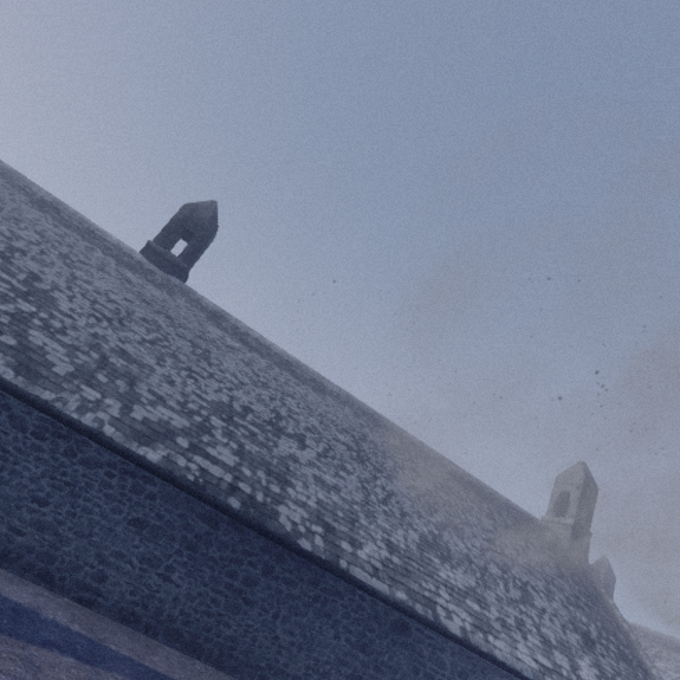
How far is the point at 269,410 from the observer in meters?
14.5

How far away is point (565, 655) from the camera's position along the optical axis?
14.3 m

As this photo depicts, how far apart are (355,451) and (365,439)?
1.40m

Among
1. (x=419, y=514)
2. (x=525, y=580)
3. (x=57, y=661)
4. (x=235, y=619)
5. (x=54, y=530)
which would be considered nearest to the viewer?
(x=57, y=661)

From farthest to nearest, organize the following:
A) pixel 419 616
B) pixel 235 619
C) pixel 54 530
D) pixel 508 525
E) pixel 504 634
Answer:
1. pixel 508 525
2. pixel 504 634
3. pixel 419 616
4. pixel 235 619
5. pixel 54 530

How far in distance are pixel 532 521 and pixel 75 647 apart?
19940mm

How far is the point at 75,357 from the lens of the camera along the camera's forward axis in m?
10.7

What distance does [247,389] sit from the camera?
14722mm

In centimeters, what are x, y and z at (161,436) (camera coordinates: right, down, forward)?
(-426, 231, 1049)

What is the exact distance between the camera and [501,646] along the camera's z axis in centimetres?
1261

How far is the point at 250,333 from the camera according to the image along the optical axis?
17998 mm

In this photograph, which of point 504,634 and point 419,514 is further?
point 419,514

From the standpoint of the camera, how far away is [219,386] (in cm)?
1380

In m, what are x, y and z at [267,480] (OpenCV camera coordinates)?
(-1.93, 3.72, 11.65)

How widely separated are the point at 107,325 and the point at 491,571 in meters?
14.8

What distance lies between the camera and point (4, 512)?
8.58m

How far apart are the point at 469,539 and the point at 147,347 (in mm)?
12846

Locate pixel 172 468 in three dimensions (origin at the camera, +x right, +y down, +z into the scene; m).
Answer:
(-3.78, 2.91, 9.94)

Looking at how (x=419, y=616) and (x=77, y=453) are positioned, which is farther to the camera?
(x=419, y=616)

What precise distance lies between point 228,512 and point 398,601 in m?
4.99

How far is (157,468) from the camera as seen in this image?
31.8 ft

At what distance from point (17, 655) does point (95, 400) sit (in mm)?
5153

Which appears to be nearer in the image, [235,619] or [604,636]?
[235,619]
